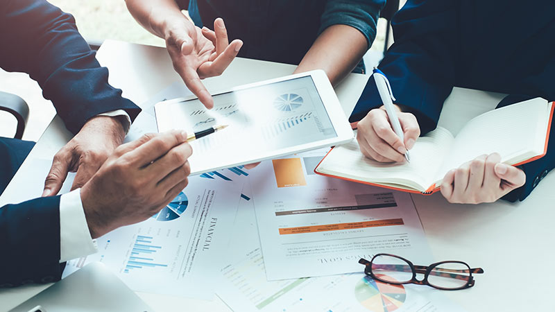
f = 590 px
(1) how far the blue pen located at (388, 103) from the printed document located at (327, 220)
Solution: 6.4 inches or so.
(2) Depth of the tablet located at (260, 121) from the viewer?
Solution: About 29.5 inches from the camera.
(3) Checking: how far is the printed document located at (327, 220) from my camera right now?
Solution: Estimated at 28.0 inches.
